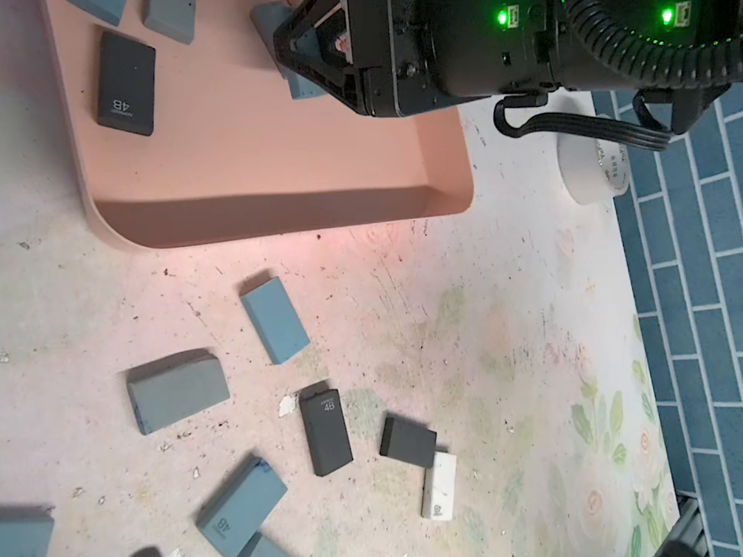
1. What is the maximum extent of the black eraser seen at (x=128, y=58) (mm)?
Somewhere around 48 mm.
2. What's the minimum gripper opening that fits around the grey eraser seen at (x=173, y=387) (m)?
About 0.031 m across.
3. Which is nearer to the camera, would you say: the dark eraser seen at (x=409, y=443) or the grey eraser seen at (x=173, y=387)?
The grey eraser is nearer the lens.
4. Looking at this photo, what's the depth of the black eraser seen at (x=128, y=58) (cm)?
I'd say 26.1 cm.
